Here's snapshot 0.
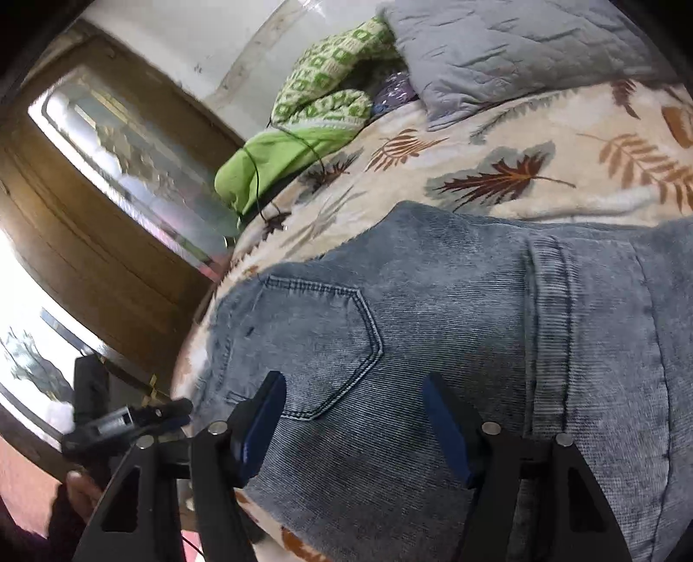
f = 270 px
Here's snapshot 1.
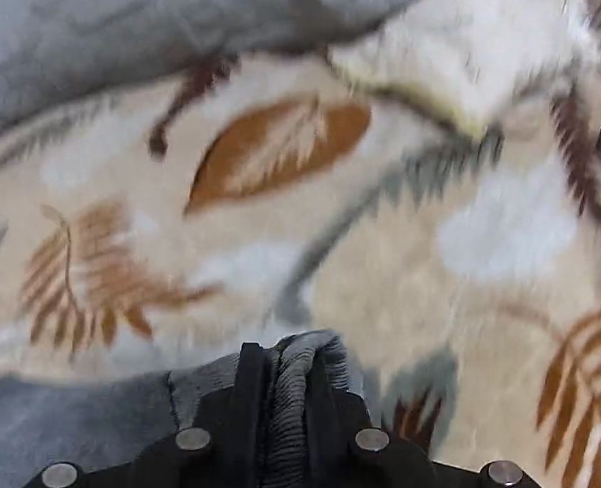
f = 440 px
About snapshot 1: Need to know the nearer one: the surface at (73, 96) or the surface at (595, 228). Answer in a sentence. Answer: The surface at (595, 228) is in front.
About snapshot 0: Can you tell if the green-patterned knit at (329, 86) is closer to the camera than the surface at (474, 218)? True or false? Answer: False.
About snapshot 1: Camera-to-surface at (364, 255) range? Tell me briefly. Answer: Estimated at 24 centimeters.
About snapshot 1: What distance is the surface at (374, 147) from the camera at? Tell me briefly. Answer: Close to 33 centimeters.
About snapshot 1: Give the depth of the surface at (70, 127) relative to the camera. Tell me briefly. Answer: 40 centimeters or so.
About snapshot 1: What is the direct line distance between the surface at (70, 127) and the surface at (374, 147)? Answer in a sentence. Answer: I'd say 31 centimeters.
